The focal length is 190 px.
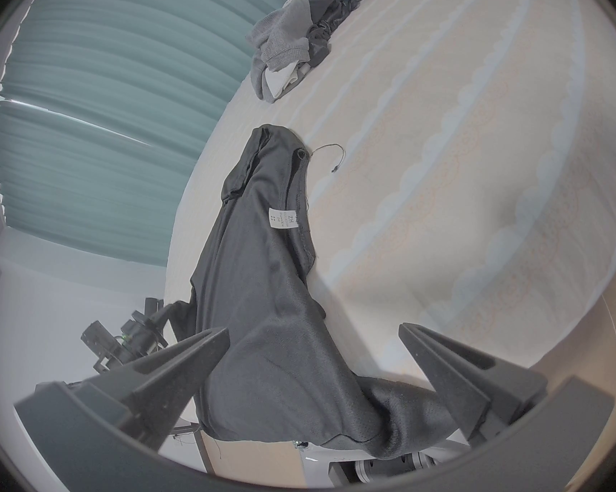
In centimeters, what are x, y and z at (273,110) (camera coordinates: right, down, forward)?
(-7.2, -27.4, 32.1)

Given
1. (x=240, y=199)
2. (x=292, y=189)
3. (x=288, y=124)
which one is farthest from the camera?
(x=240, y=199)

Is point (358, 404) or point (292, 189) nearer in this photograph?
point (358, 404)

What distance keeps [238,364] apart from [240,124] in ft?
1.960

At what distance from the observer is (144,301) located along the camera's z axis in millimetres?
1801

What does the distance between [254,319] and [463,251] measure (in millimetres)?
213

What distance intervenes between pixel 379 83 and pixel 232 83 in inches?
59.67

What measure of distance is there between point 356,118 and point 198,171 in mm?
1041

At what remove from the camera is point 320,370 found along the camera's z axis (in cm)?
12.2

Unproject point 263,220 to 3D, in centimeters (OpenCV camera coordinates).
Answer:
(-5.5, -3.1, 22.4)

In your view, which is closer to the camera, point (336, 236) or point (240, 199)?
point (336, 236)

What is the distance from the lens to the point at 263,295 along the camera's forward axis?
202 mm

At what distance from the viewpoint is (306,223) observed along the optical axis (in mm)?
186

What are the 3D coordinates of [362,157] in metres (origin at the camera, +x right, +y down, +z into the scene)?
(0.049, -0.078, 0.153)

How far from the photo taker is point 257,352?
7.53 inches

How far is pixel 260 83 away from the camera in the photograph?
0.343m

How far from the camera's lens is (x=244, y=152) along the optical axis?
312 millimetres

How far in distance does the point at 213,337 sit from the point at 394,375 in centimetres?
11.2

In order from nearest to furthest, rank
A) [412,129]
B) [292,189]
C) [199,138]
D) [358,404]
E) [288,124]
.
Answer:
[358,404], [412,129], [292,189], [288,124], [199,138]

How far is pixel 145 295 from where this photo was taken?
1848 mm

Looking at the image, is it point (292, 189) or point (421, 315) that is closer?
point (421, 315)

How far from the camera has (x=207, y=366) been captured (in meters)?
0.069

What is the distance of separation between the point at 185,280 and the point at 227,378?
1.377 ft
